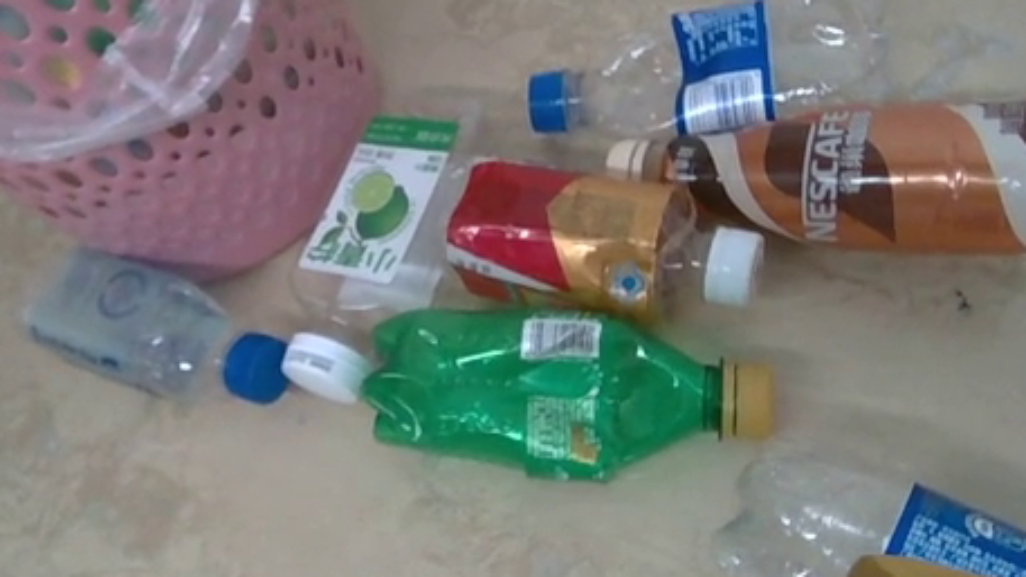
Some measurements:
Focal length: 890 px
Question: Between the blue cap at (254, 378) and the green bottle at (569, 396), which is wider in real life?
Answer: the green bottle

Question: To reach the orange-brown bottle at (910, 176), does the green bottle at (569, 396) need to go left or right, judging by the image?
Answer: right

Question: Horizontally in the photo, is the path from the orange-brown bottle at (910, 176) to the blue cap at (254, 378) to the right or to the left?
Answer: left

Question: For reaching the green bottle at (569, 396), does the orange-brown bottle at (910, 176) go up or down in the picture?
Answer: down

